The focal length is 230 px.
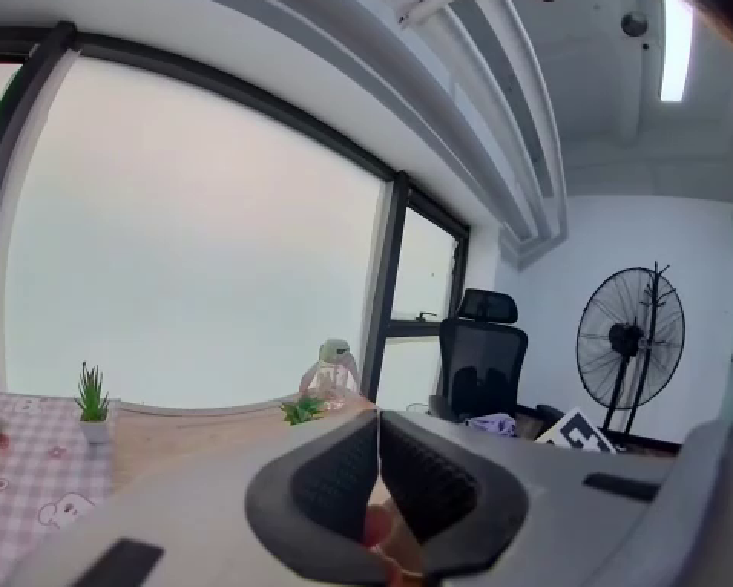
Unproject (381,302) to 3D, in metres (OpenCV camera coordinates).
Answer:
(0.077, 0.049, 1.222)

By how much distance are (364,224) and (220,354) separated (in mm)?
912

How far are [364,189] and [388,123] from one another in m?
0.387

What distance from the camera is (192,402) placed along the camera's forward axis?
2.299 ft

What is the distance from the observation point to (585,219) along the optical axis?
6.150 ft

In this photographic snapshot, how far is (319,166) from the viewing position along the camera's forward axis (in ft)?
3.251

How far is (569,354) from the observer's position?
6.202 feet

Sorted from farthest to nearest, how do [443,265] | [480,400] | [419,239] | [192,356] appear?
[443,265], [419,239], [480,400], [192,356]

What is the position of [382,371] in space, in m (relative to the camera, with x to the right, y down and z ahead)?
(0.095, 0.472, 1.343)

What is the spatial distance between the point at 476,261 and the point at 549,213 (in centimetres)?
95.3

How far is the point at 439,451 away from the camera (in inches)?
2.46

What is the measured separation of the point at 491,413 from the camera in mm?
1051

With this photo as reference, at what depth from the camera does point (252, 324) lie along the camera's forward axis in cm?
85.4

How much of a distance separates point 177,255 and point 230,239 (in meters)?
0.196

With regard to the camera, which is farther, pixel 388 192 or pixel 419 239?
pixel 419 239

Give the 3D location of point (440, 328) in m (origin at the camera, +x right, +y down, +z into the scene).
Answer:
(0.390, 0.186, 1.166)

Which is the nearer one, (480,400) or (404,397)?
(480,400)

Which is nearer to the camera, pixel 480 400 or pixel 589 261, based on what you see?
pixel 480 400

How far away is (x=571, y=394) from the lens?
71.17 inches

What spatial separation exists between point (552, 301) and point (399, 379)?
196.8 centimetres

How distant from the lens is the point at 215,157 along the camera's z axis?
69.4 cm

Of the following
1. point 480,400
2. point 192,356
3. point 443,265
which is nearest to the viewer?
point 192,356

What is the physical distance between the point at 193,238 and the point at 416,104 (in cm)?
109.1
